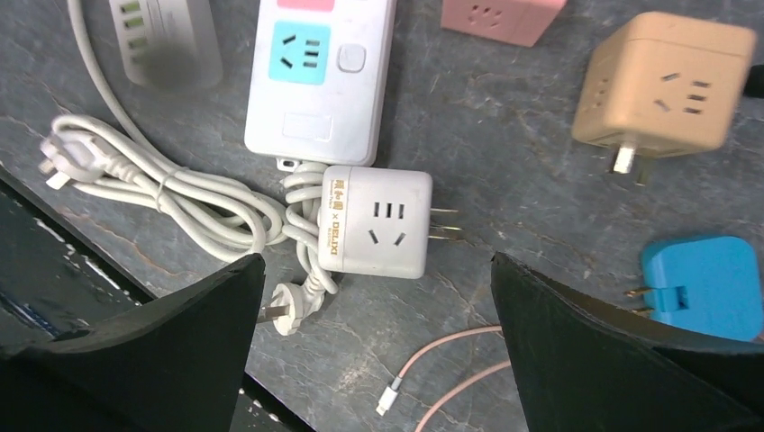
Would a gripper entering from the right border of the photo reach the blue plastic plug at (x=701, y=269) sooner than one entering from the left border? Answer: yes
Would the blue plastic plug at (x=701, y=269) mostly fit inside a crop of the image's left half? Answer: no
